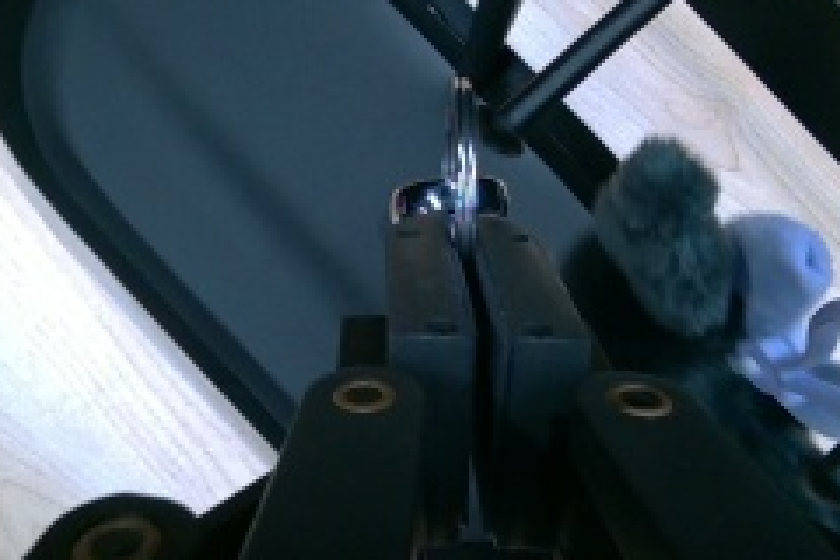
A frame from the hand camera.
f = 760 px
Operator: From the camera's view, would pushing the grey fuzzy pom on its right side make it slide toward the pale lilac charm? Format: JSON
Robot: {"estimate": "no"}
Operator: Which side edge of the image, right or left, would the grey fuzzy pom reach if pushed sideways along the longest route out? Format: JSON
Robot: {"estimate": "left"}
